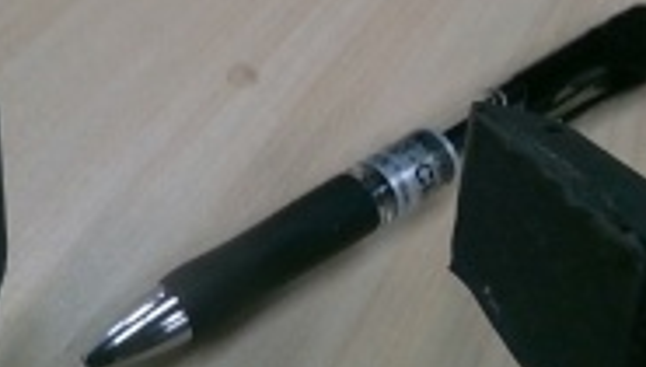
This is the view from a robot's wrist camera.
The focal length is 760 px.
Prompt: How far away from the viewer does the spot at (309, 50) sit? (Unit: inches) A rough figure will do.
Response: around 6 inches

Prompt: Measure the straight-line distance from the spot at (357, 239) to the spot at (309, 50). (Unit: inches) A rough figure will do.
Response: around 2 inches

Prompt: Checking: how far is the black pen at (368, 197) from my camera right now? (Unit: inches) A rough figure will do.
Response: around 5 inches

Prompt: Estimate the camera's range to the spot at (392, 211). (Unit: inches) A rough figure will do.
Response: around 6 inches

